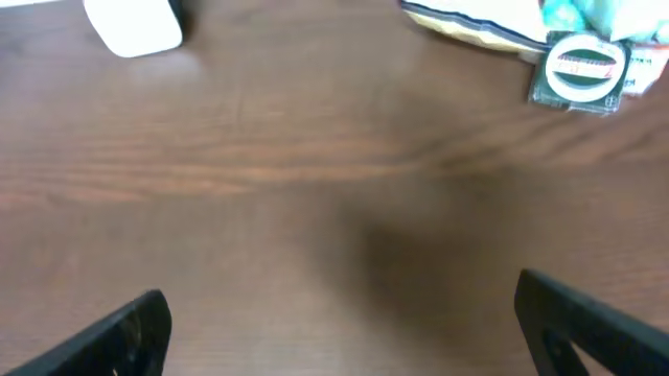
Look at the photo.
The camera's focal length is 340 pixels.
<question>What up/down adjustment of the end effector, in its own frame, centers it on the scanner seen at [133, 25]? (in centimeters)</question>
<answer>up: 7.9 centimeters</answer>
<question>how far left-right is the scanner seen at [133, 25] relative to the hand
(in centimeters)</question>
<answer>left: 22.2 centimeters</answer>
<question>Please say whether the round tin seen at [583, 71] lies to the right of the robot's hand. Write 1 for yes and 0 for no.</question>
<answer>1</answer>
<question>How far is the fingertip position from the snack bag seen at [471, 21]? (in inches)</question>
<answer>11.4 inches</answer>
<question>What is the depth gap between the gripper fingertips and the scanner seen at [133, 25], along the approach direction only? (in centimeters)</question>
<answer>34.0 centimeters</answer>
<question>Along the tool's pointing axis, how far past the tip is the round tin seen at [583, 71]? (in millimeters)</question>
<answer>218 millimeters</answer>
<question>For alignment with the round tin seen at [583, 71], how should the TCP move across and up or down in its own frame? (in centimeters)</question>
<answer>right: 20.4 centimeters, then up: 4.3 centimeters</answer>
